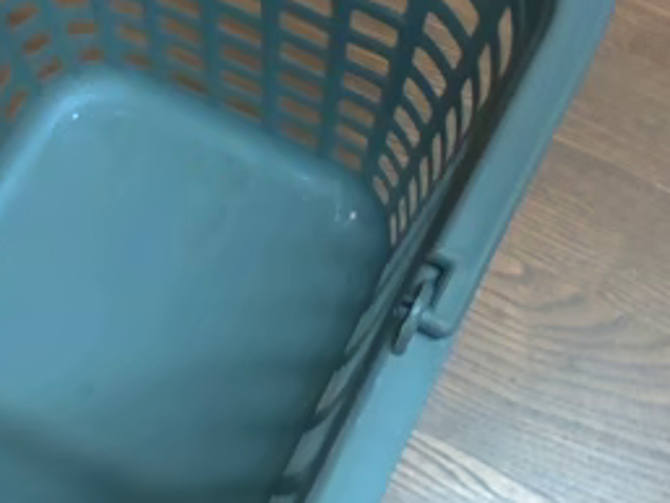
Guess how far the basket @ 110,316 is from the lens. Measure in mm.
484 millimeters, roughly.

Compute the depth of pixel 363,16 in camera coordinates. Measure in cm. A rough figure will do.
36 centimeters from the camera.

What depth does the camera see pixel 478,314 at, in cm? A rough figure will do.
Its depth is about 51 centimeters.

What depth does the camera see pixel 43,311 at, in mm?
484 millimeters from the camera.

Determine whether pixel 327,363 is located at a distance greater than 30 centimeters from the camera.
yes

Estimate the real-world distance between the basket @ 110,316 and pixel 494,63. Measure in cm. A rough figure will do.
About 28 centimeters, straight-line.

